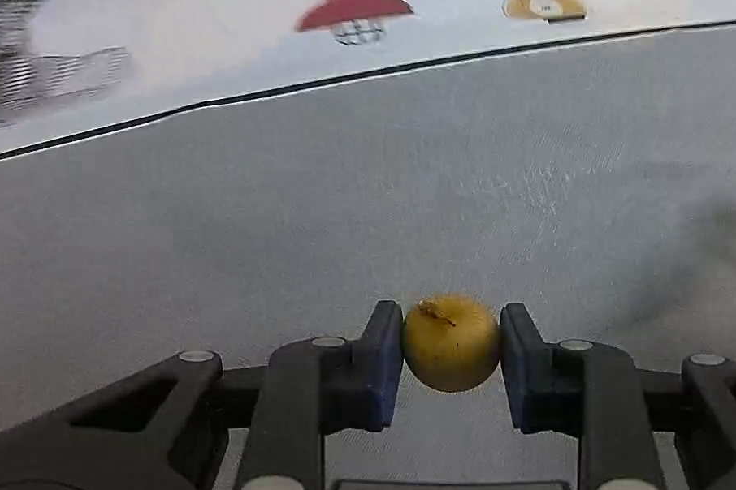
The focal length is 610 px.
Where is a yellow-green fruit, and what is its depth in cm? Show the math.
Pixel: (452, 333)
Edges: (451, 294), (451, 392)
Size in the image = 392 - 294 = 98 px
Real size ≈ 2.2 cm
Depth = focal length · real size / size in the image = 610 · 2.2 / 98 = 13.7 cm
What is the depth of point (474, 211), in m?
0.305
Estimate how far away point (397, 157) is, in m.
0.325
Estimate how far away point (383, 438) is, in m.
0.223
